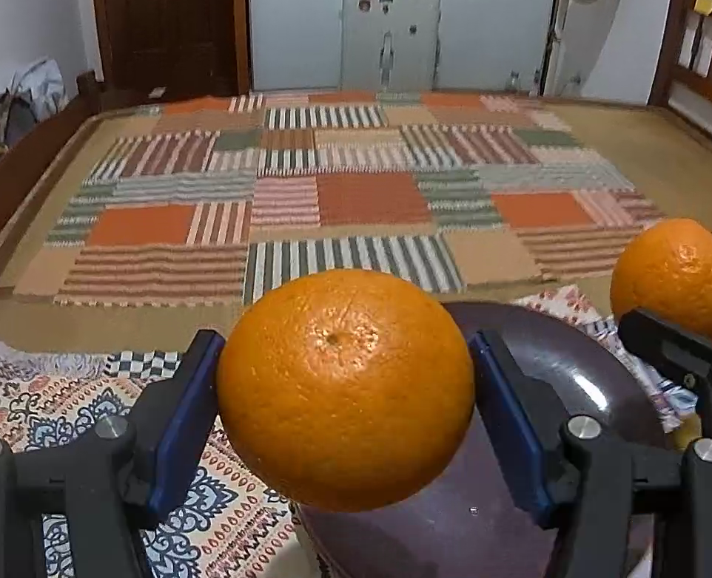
For this image, determine the depth of the spot at pixel <321, 534>.
Answer:
17.4 cm
Need to know if the spot at pixel <681, 235> is further from the camera than the spot at pixel <569, 55>.
Answer:
no
Which one is less deep in the scene, the spot at pixel <448, 256> or the spot at pixel <61, 134>?
Answer:
the spot at pixel <448, 256>
What's the distance from my viewpoint to the spot at pixel <318, 377>?
Answer:
9.1 cm
